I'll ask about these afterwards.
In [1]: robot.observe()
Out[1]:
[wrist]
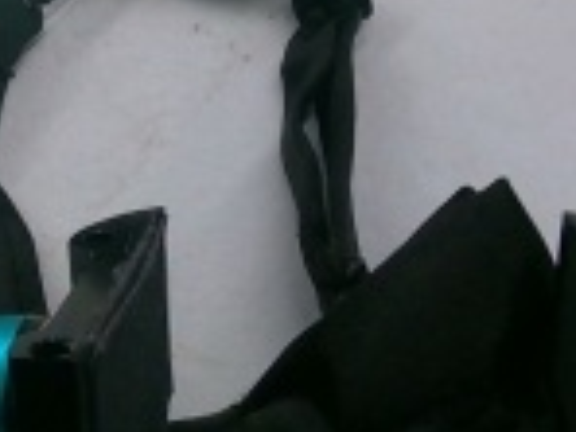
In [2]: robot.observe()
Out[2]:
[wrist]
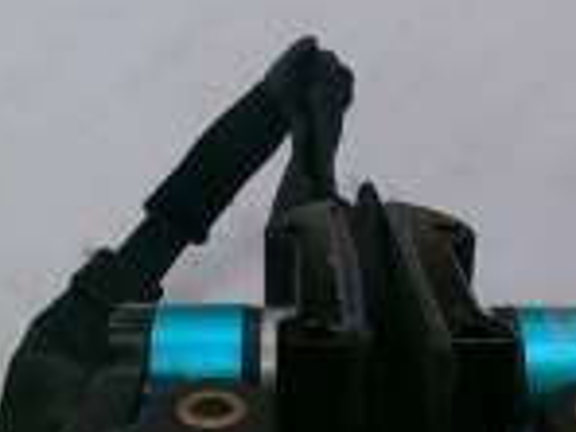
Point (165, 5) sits 32.6 cm from the camera.
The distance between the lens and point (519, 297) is 19.6 cm.
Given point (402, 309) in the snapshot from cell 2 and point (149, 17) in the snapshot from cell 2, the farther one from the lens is point (149, 17) in the snapshot from cell 2.
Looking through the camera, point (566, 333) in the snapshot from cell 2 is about 8.3 cm away.
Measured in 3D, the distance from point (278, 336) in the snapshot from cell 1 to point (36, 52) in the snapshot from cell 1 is 7.2 cm.
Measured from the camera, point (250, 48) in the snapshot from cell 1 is 15.3 cm away.
